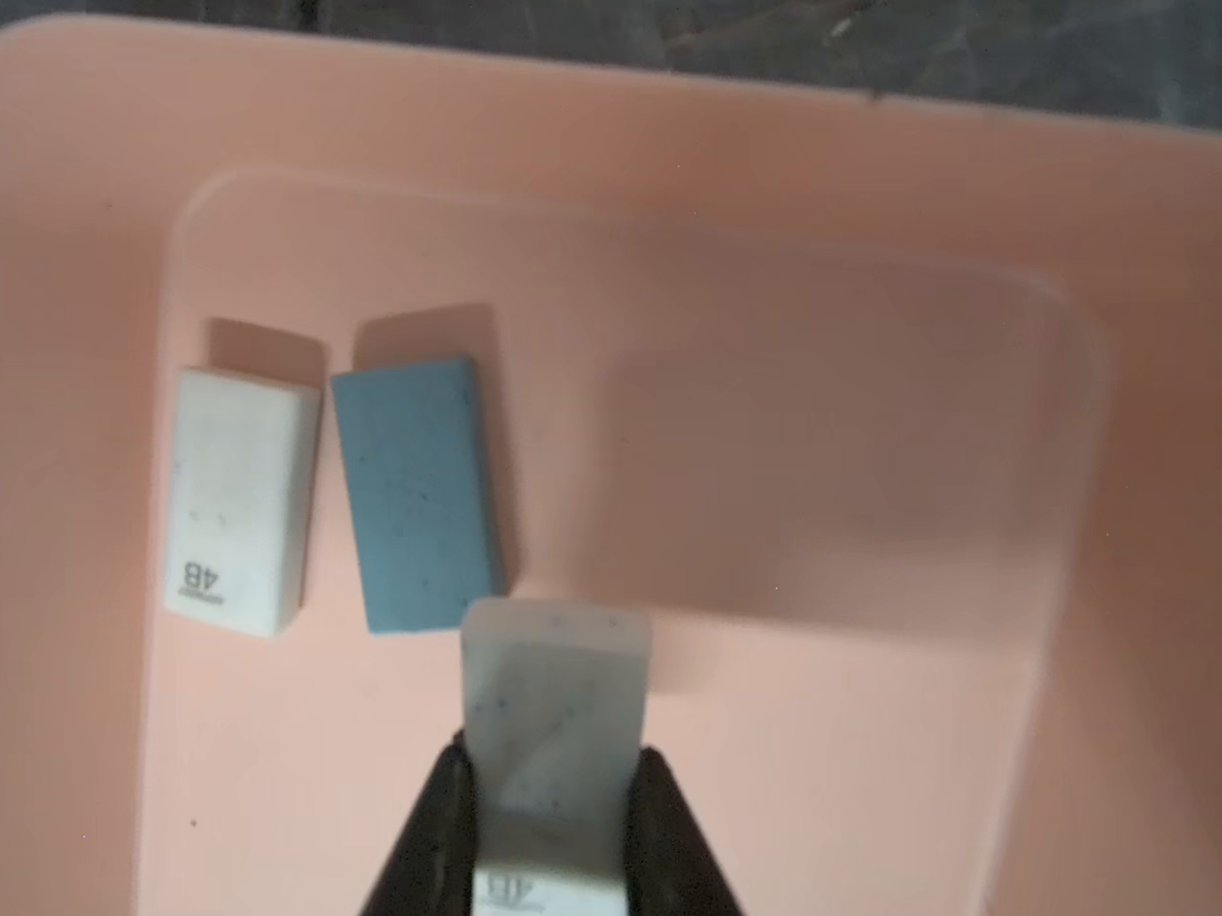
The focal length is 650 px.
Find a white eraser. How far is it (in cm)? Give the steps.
Position in the image: (240, 418)
Opposite edges: (225, 626), (250, 377)
Size in the image = sqrt((250 - 225)^2 + (626 - 377)^2) = 250 px
True size ≈ 4.6 cm
Distance from the camera = focal length * true size / size in the image = 650 * 4.6 / 250 = 12.0 cm
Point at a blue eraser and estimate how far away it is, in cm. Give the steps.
Position in the image: (409, 418)
Opposite edges: (401, 366), (438, 628)
Size in the image = sqrt((438 - 401)^2 + (628 - 366)^2) = 265 px
True size ≈ 4.5 cm
Distance from the camera = focal length * true size / size in the image = 650 * 4.5 / 265 = 11.0 cm
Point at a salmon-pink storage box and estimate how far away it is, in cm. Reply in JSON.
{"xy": [998, 414], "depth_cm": 11.2}
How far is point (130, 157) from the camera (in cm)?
11.2
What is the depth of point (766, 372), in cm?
11.6
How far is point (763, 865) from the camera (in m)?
0.12
